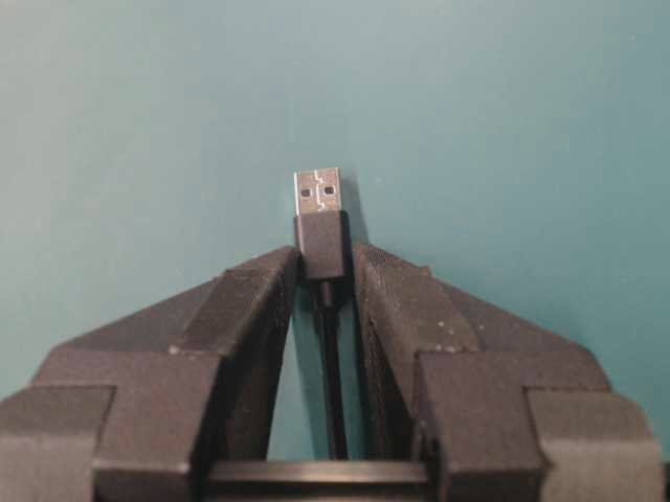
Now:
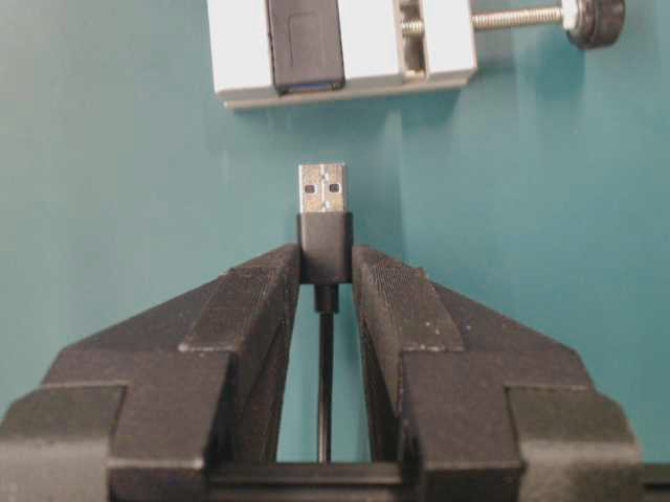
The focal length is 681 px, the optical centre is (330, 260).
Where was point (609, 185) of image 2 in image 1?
out of view
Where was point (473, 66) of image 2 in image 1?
out of view
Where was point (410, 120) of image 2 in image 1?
out of view
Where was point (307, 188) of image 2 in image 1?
moved
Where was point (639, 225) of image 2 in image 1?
out of view
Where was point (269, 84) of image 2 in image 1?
out of view
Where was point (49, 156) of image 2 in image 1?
out of view
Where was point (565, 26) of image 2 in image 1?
out of view
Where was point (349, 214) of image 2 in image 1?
moved
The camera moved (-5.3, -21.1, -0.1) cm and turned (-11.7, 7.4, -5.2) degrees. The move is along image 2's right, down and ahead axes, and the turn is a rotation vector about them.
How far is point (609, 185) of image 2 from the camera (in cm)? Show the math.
Same point in image 1: out of view, so can't triangulate
Estimated depth: about 9.2 cm
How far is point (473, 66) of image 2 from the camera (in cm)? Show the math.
Same point in image 1: out of view, so can't triangulate
Estimated depth: about 8.5 cm
